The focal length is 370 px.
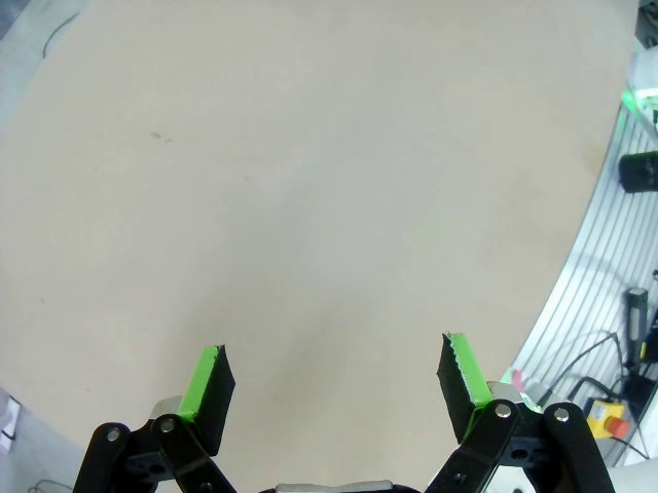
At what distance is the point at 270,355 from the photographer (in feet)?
1.065

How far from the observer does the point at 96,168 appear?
0.286m

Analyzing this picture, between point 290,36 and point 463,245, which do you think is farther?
point 463,245

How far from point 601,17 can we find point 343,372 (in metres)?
0.635

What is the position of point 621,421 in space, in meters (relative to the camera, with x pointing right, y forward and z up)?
(0.575, 0.512, -0.334)

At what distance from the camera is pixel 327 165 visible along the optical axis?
1.061 ft

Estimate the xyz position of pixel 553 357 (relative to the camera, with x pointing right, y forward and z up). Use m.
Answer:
(0.397, 0.558, -0.187)

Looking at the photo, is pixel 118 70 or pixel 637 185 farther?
pixel 637 185

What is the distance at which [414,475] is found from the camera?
361 mm

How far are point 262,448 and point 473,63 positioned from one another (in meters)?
0.452

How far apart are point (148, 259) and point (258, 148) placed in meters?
0.137

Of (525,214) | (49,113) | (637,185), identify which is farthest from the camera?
(637,185)

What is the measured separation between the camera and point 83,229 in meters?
0.287

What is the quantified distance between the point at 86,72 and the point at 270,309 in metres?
0.292

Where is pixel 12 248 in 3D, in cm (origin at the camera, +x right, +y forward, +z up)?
(-31.0, 27.2, 0.4)

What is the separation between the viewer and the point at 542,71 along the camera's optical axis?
36.1 centimetres

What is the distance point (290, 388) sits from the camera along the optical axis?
329mm

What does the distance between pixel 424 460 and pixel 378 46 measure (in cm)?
43.8

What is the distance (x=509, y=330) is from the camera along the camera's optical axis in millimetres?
369

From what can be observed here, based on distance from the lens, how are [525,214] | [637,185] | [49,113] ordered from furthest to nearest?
[637,185] → [525,214] → [49,113]

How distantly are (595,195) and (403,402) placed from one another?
0.531 m

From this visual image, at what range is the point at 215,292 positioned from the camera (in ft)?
1.027
